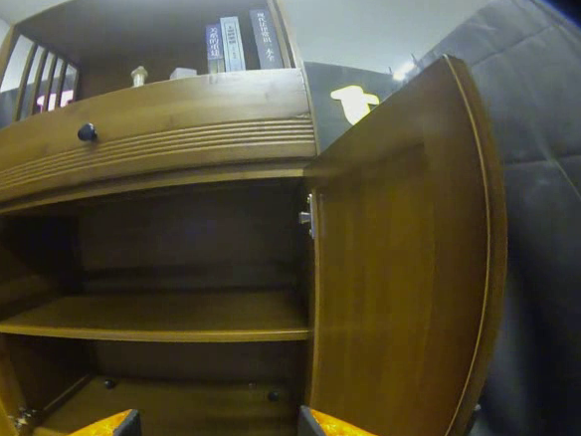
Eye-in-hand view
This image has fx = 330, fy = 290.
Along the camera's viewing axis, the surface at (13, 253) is 43cm out.
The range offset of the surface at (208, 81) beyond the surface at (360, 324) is 16cm.
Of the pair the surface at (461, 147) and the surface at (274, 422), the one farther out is the surface at (274, 422).
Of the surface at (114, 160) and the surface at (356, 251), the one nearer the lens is the surface at (356, 251).
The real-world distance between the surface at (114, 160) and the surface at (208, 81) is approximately 17cm.
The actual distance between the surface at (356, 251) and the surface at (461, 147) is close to 14cm.
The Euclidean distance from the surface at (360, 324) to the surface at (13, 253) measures 61cm.
